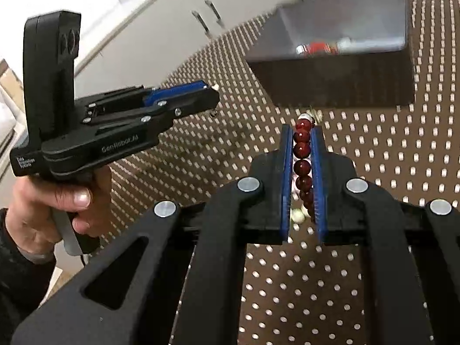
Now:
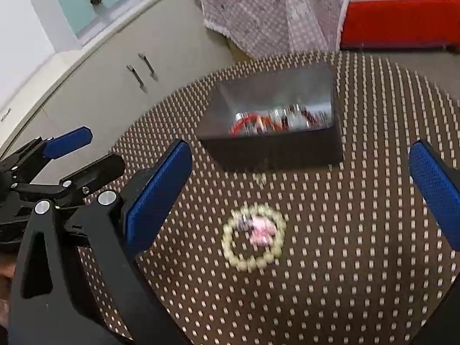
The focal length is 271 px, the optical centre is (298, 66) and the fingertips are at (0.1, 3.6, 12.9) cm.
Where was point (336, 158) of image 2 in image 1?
[407, 96]
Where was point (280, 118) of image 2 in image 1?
[346, 47]
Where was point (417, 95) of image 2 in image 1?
out of view
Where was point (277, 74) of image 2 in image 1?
[343, 0]
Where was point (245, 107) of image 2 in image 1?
[308, 39]
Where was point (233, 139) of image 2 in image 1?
[289, 60]
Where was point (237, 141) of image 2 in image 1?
[294, 62]
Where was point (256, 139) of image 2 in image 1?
[315, 61]
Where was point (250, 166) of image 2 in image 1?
[305, 102]
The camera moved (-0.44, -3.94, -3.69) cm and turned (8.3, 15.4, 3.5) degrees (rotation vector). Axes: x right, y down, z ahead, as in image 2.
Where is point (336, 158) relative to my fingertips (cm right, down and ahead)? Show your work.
Match in image 1: (407, 96)
Lens distortion: too large to triangulate
Estimated depth ≈ 25.8 cm
Right of the camera ≈ 3.8 cm
Down from the camera ≈ 9.2 cm
From the fingertips = (right, down, depth) - fingertips = (3.8, 9.2, 25.8) - (0.1, 3.6, 12.9) = (3.7, 5.6, 12.9) cm
Between the fingers? no
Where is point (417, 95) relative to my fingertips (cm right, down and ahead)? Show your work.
Match in image 1: out of view, so can't triangulate
Estimated depth ≈ 31.3 cm
Right of the camera ≈ 14.8 cm
Down from the camera ≈ 3.6 cm
From the fingertips = (right, down, depth) - fingertips = (14.8, 3.6, 31.3) - (0.1, 3.6, 12.9) = (14.7, 0.0, 18.4) cm
Between the fingers? no
